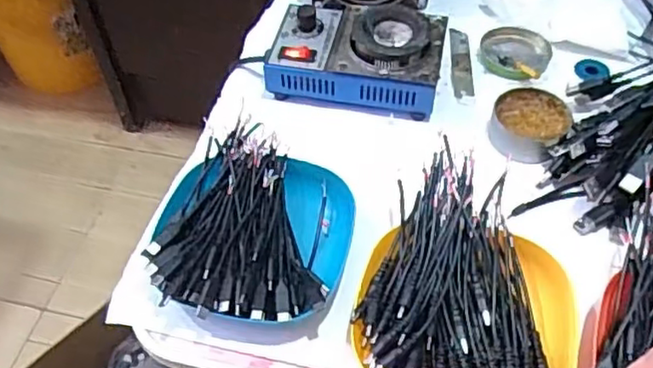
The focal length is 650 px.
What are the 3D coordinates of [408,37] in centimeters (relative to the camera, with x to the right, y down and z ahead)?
(7.0, -12.5, 56.1)

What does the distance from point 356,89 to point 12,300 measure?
76.4 cm

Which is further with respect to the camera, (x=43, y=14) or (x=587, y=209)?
(x=43, y=14)

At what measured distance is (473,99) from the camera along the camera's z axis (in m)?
0.588

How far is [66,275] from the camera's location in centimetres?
108.1

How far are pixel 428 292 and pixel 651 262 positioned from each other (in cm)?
14.8

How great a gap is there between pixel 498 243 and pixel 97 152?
0.951 metres

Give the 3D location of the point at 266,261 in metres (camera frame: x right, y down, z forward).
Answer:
(-0.042, 0.053, 0.453)

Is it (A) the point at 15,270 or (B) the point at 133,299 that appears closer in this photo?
(B) the point at 133,299

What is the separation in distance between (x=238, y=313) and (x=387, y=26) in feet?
0.939

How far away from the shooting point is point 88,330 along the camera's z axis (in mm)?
812

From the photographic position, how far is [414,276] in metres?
0.434

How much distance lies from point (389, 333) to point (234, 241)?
127 mm

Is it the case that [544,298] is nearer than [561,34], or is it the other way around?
[544,298]

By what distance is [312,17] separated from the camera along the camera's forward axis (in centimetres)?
58.0

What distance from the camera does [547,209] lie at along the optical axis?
0.510m

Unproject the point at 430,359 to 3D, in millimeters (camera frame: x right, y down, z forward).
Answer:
(64, 108, 405)

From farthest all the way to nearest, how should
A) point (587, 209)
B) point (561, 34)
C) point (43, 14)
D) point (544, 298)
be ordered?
point (43, 14), point (561, 34), point (587, 209), point (544, 298)

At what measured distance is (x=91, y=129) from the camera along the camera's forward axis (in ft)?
4.200

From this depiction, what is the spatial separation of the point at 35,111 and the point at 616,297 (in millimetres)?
1292

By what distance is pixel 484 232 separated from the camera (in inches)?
17.84

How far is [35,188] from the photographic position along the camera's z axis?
1.203m

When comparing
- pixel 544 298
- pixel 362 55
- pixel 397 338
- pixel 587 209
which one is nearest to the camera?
pixel 397 338
